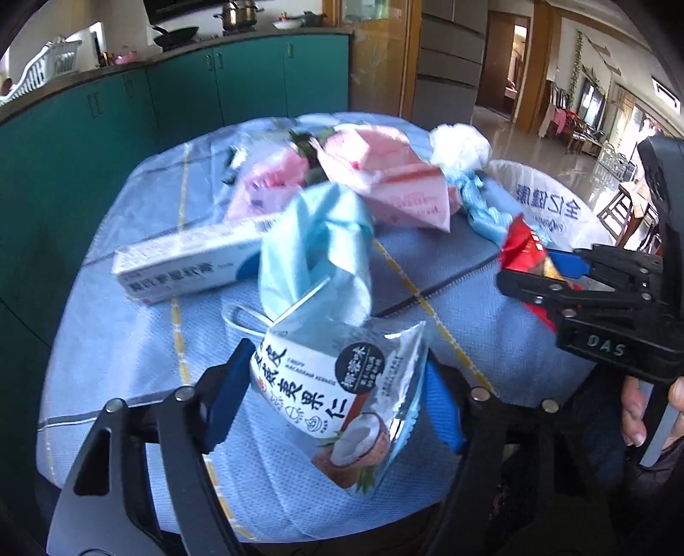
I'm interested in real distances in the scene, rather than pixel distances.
[INFO] point-to-point distance the spot at pixel (x=165, y=180)–the spot at pixel (x=449, y=292): 37 centimetres
[INFO] lens-to-spot at pixel (x=449, y=292) distance: 18 centimetres
[INFO] greater camera distance (the spot at pixel (x=474, y=267), the spot at pixel (x=433, y=108)): The spot at pixel (x=433, y=108)
[INFO] shallower of the spot at pixel (x=352, y=168) and the spot at pixel (x=216, y=201): The spot at pixel (x=352, y=168)
[INFO] the spot at pixel (x=165, y=180) depth from viewpoint: 30 centimetres
